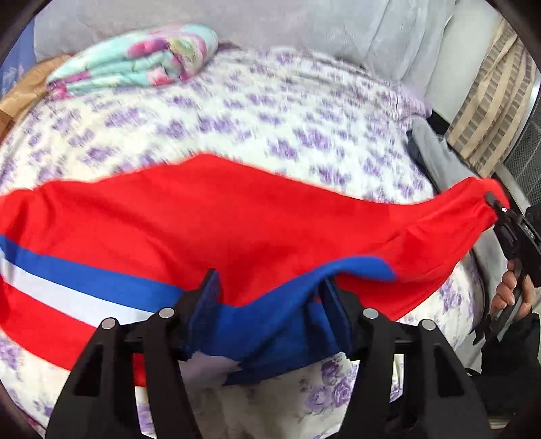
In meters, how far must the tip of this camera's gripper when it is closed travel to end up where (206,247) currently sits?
0.049

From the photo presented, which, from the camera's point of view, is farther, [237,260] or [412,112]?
[412,112]

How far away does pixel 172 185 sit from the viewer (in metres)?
0.161

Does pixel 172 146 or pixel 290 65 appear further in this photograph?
pixel 290 65

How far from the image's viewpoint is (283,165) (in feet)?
0.868

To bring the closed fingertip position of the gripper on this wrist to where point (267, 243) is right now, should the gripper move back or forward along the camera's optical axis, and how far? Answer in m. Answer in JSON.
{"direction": "forward", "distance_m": 0.030}

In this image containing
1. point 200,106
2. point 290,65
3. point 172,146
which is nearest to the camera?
point 172,146

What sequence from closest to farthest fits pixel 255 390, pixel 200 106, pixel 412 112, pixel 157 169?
pixel 255 390, pixel 157 169, pixel 200 106, pixel 412 112

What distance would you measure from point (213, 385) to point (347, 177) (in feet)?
0.963

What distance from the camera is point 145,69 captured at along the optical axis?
0.292m

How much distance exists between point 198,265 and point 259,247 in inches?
1.86

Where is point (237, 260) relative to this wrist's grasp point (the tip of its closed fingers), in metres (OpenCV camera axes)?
(-0.022, -0.007, 0.019)

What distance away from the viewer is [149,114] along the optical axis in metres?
0.244

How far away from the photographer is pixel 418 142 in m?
0.405

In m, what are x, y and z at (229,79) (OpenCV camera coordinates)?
(-0.102, -0.372, 0.440)

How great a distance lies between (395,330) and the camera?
65mm

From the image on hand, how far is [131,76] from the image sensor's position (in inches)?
11.44

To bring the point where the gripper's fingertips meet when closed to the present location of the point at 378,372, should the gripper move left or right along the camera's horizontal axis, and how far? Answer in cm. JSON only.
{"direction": "right", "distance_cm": 3.3}

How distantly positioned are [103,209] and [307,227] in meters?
0.175

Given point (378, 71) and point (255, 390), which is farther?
point (378, 71)

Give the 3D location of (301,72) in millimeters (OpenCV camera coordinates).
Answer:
(114, -520, 576)

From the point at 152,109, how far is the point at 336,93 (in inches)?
22.92

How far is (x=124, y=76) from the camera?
0.287 meters

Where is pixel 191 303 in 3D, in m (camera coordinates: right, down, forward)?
(-0.034, 0.035, 0.082)

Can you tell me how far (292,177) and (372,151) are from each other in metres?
0.246

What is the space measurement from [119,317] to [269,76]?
0.681 m

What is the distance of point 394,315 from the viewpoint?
0.466 ft
